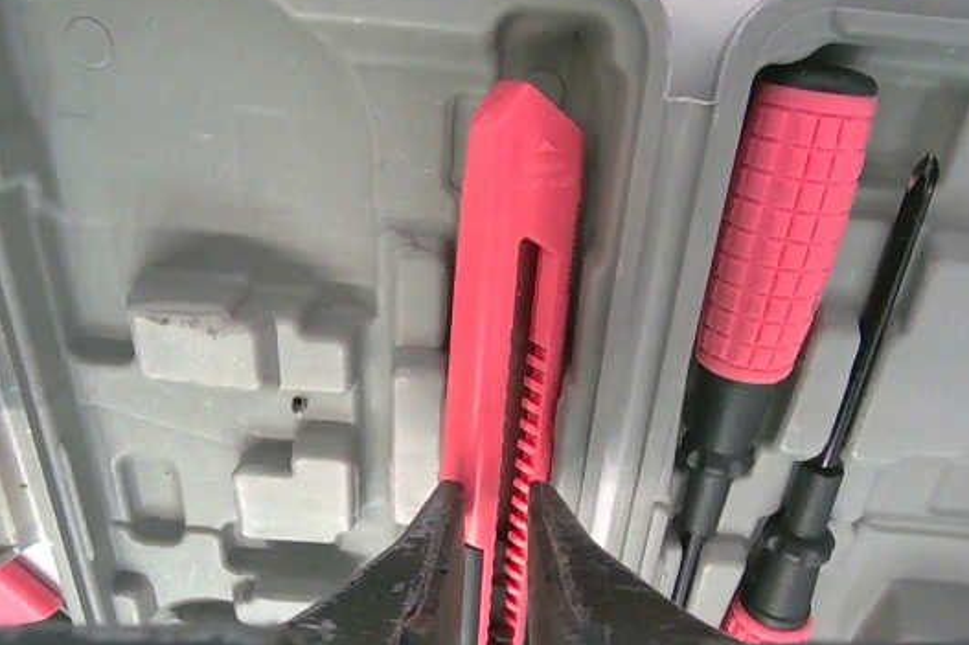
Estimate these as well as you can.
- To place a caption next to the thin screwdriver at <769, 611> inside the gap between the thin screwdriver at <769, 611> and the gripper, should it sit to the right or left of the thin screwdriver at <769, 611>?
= left
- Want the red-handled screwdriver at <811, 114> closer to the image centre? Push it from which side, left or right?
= right
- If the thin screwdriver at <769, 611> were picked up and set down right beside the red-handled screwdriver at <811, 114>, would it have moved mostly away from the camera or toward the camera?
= toward the camera
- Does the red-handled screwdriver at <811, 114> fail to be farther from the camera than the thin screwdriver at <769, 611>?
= yes
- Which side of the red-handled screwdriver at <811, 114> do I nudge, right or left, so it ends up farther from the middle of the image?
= left
